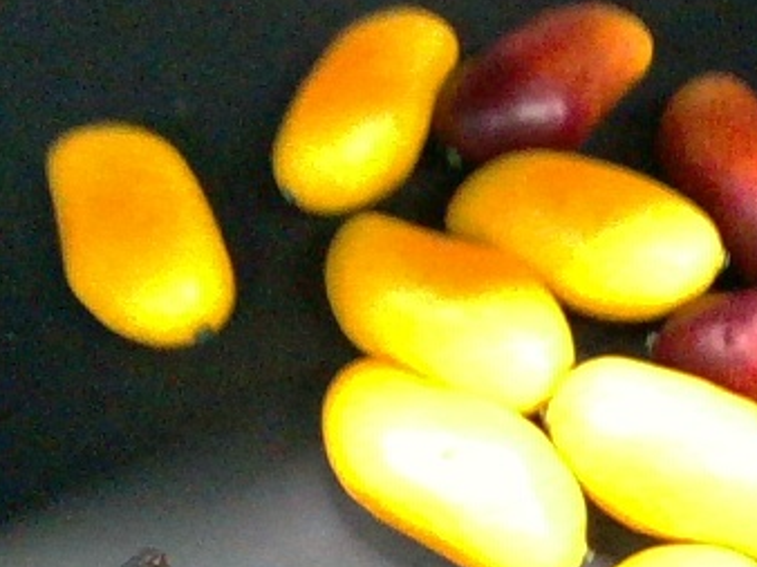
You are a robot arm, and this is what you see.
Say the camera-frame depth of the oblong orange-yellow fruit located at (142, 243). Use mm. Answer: 361
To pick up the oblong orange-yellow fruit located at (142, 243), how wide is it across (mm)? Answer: 64
